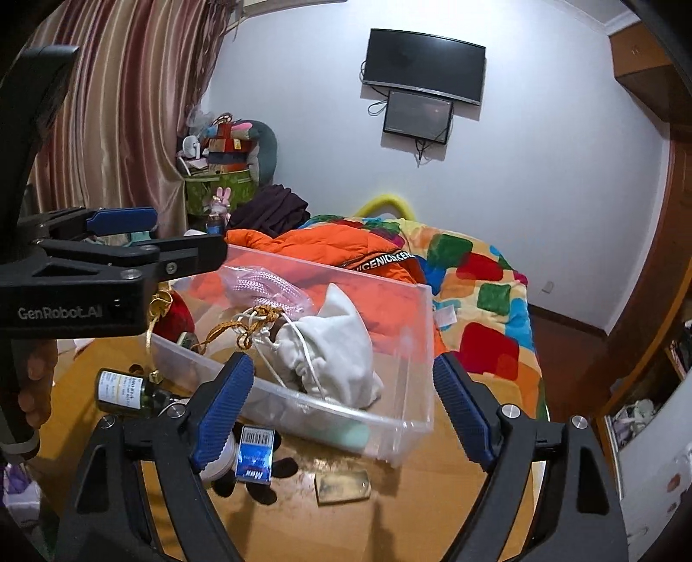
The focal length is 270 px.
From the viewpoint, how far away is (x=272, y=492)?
0.500 feet

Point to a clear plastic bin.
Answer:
(415,415)

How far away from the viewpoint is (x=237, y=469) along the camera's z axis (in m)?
0.157

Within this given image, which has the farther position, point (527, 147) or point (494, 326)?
point (527, 147)

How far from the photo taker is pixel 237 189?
1.612 meters

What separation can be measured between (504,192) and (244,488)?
1.848 meters

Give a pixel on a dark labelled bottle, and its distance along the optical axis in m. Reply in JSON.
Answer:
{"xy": [126, 391], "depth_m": 0.153}

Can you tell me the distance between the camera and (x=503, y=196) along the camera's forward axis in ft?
4.662

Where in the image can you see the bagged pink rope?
(264, 285)

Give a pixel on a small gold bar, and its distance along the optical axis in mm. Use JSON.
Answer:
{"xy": [344, 486], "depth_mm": 156}

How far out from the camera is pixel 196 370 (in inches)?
6.70

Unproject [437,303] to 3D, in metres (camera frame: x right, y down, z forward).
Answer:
(0.277, 0.047, 0.727)

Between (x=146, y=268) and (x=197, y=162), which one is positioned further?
(x=197, y=162)

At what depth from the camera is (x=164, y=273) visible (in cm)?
9.6

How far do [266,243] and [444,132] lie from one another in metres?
1.396

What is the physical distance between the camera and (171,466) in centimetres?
4.8

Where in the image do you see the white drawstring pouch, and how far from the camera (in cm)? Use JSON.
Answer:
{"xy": [333, 355], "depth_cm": 17.0}

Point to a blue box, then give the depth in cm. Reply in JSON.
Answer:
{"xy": [255, 454], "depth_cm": 17.0}

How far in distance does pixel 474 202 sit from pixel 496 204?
6.22 inches

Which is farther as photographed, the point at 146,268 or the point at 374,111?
the point at 374,111

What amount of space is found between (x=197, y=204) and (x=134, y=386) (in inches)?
72.16

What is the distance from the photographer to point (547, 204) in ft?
4.313

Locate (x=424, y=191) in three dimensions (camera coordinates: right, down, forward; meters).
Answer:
(0.547, -0.620, 1.603)
